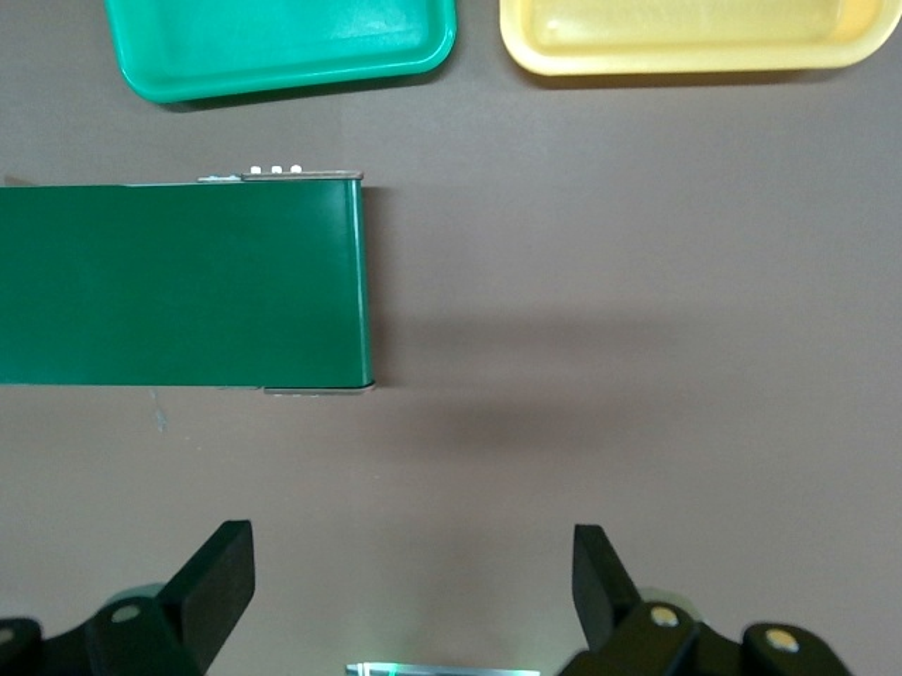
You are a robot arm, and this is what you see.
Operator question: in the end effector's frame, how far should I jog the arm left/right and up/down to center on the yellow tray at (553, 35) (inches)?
right by 3.4 inches, up by 10.0 inches
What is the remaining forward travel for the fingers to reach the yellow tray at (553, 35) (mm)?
264 millimeters
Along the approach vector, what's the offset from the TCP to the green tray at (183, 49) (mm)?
289 millimeters
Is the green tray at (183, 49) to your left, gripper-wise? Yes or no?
yes
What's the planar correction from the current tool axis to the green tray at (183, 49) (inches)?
left by 7.8 inches, up by 10.0 inches
